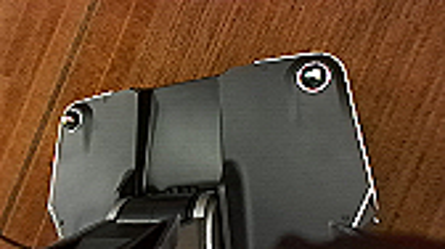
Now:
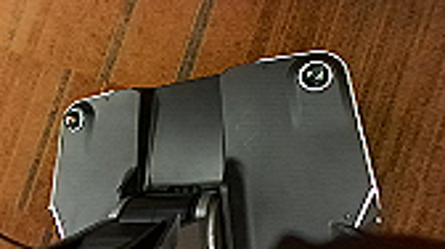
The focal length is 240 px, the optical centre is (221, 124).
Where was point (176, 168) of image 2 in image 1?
[173, 169]
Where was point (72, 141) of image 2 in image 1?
[71, 142]
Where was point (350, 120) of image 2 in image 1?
[348, 120]
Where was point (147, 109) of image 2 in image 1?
[144, 110]
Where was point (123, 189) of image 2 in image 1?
[120, 191]
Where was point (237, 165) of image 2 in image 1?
[234, 166]
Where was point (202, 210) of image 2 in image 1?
[200, 210]
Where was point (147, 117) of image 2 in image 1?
[144, 118]
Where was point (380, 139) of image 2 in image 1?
[377, 139]
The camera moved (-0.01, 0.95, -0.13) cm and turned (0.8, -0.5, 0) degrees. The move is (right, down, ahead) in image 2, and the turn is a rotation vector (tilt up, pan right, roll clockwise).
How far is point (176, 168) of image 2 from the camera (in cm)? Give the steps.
In image 1: (173, 169)
Lens distortion: small
Corrected for the turn = (173, 169) rotated by (-0.8, 0.5, 0) degrees = (175, 172)
Disparity in y = 172 - 168 = 4 px, too small to triangulate
Depth by eye ≈ 49.7 cm
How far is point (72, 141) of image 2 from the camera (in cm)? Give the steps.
In image 1: (71, 142)
Lens distortion: small
Corrected for the turn = (71, 142) rotated by (-0.8, 0.5, 0) degrees = (74, 145)
Disparity in y = 145 - 141 = 4 px, too small to triangulate
Depth by eye ≈ 55.7 cm
